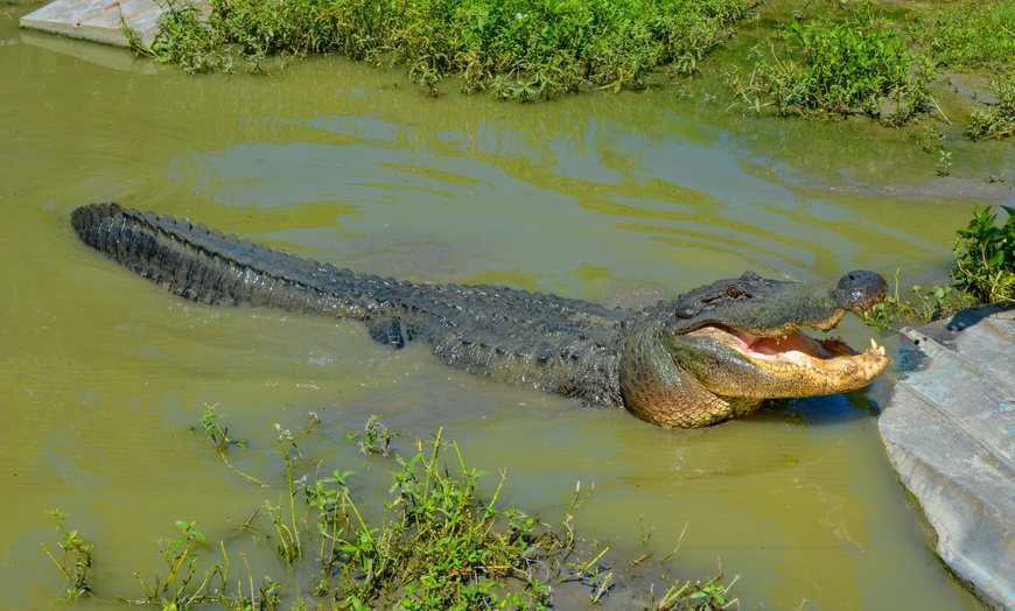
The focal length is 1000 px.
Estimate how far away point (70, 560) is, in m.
3.908
